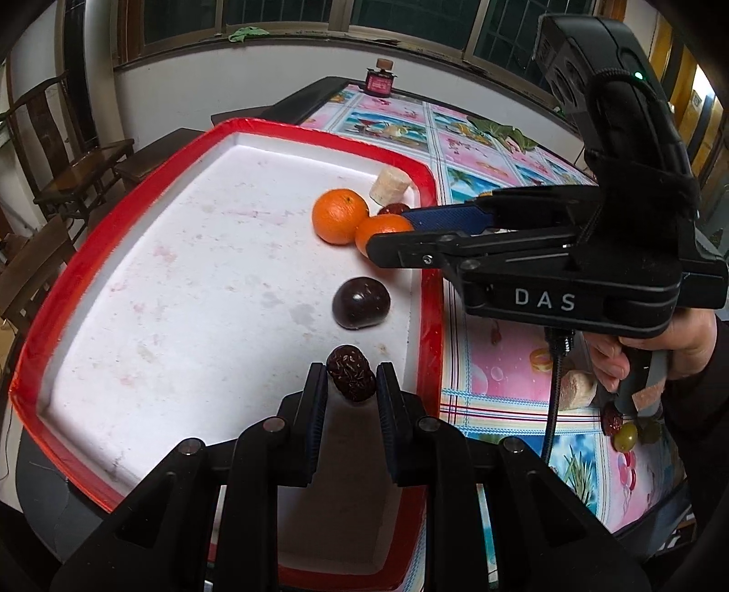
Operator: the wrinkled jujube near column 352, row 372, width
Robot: 0.018 m
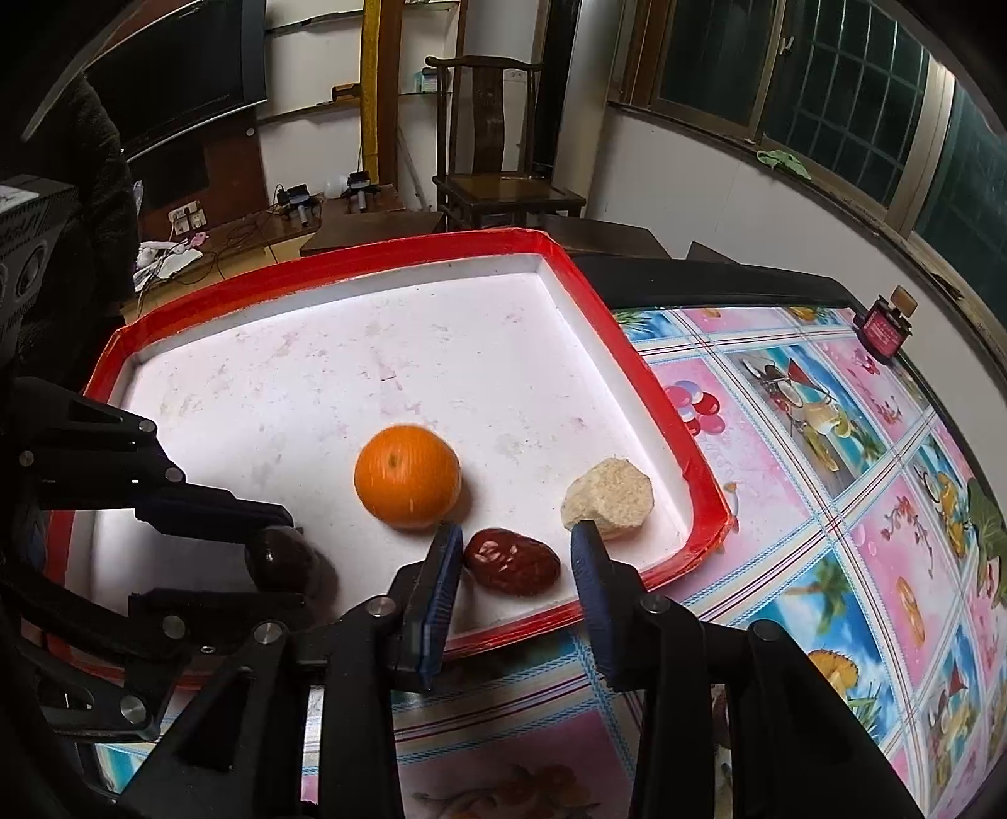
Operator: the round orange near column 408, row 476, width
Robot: 0.037 m
